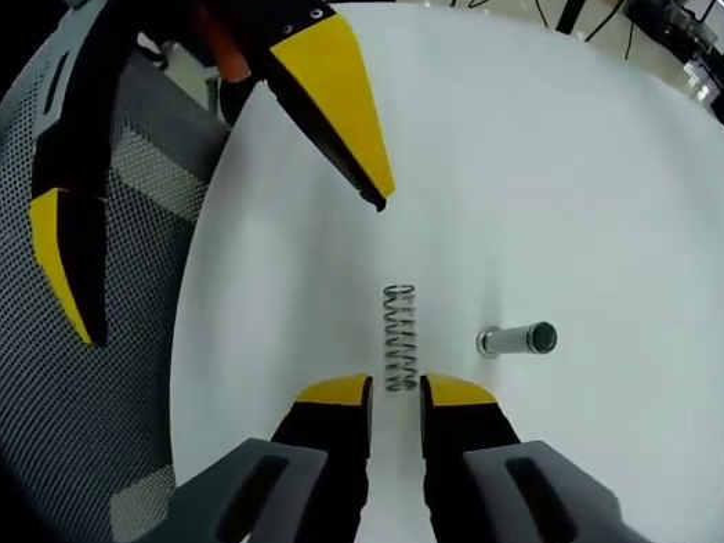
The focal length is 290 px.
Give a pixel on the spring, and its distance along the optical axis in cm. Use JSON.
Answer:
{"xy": [401, 326], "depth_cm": 14.2}

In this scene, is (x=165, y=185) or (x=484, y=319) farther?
(x=165, y=185)

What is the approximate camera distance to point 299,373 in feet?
0.466

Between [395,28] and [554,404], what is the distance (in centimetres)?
34.0

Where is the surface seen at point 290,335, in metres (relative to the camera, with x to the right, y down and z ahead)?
(-0.037, 0.033, 0.148)

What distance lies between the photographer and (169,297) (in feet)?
0.573

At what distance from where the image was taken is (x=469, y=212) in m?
0.158

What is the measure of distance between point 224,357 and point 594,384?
0.702ft

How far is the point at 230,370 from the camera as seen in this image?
0.476ft

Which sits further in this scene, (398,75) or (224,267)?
(398,75)

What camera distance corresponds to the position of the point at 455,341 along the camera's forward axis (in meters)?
0.139

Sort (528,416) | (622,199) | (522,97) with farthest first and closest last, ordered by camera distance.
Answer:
1. (522,97)
2. (622,199)
3. (528,416)

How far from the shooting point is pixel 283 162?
7.02 inches

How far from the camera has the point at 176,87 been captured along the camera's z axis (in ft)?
0.492

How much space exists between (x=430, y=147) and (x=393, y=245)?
2.84 inches

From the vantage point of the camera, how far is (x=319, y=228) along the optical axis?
0.163 meters

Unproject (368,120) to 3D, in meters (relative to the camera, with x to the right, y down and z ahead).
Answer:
(0.001, -0.038, 0.067)

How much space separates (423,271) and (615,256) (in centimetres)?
13.5
